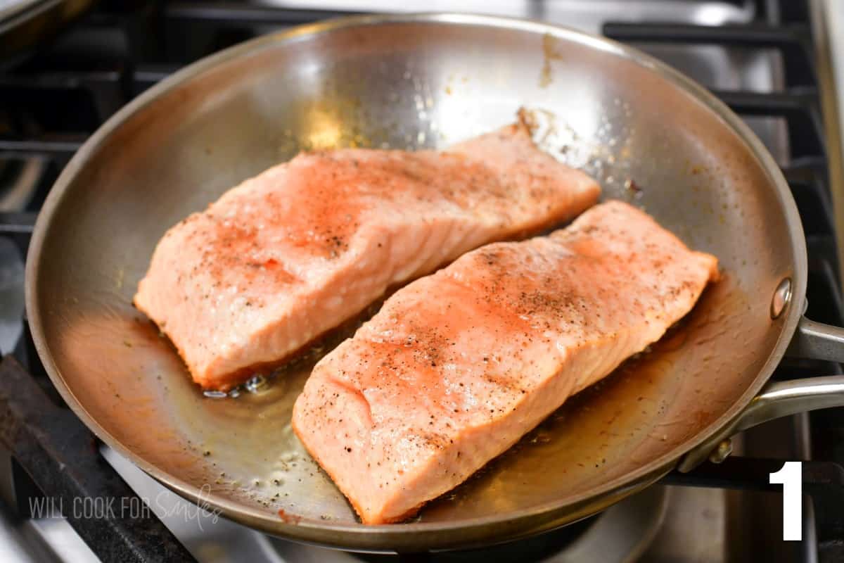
(1) Compute the depth of the salmon fillet at pixel <340, 242> in camera coordinates. Measure in cm.
Solution: 49.0 centimeters
(2) What distance separates the point at <559, 269> from the camera? Measure in cm.
Solution: 48.5 centimeters
(3) How far are the salmon fillet at pixel <340, 242> and the point at <654, 428> from each other? Measure in cm.
Solution: 13.1 centimeters
(4) What distance separates the point at <654, 428> from the camera? Measure in cm.
Solution: 45.8 centimeters
(5) Has the point at <577, 431> got more than 20 centimeters of space between it and the camera? Return a boolean.
Solution: True
(6) Estimate depth: the point at <119, 148>. Measure in cm.
Solution: 52.6 centimeters
